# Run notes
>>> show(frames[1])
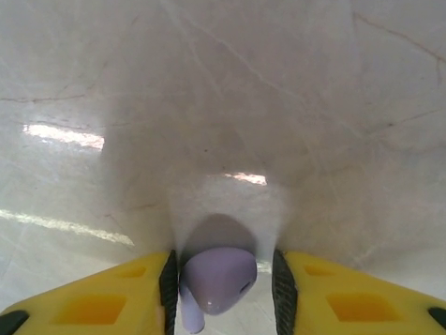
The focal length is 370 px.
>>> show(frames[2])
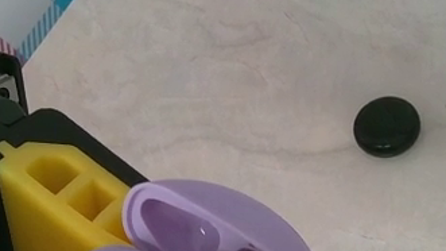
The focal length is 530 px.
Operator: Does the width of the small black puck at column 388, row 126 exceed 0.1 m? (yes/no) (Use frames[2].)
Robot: no
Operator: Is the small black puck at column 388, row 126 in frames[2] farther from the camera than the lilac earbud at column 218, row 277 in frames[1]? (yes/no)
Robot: yes
